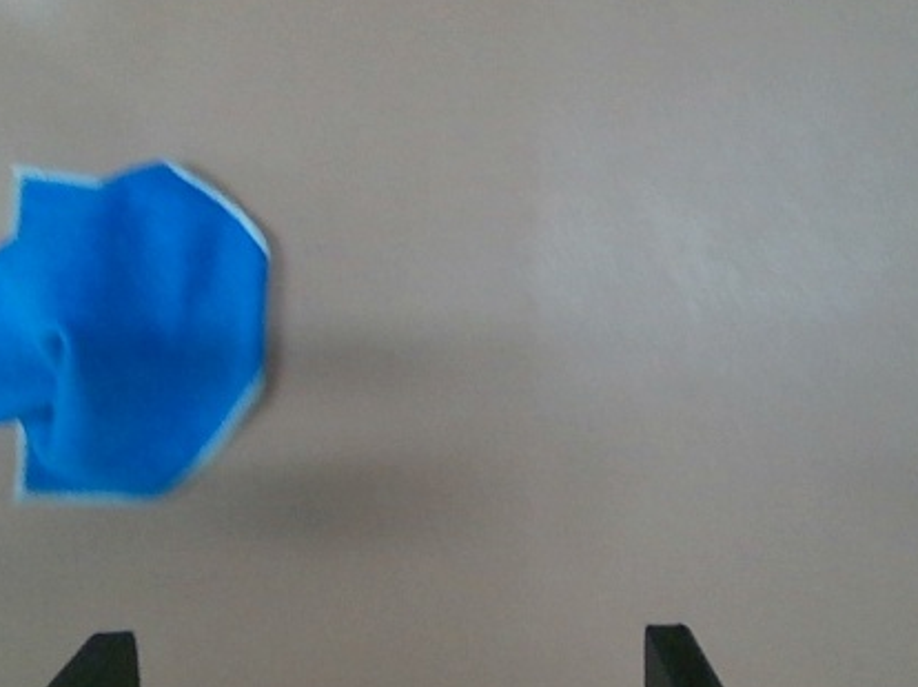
The left/right gap between the gripper fingers and the blue cloth seen at (x=116, y=318) measures 16.0 centimetres left.
The gripper's remaining advance to be level with the blue cloth seen at (x=116, y=318) is 28.3 centimetres.
The TCP, moving up or down in the tool frame to center on the blue cloth seen at (x=116, y=318), needs to go 3.2 centimetres up.
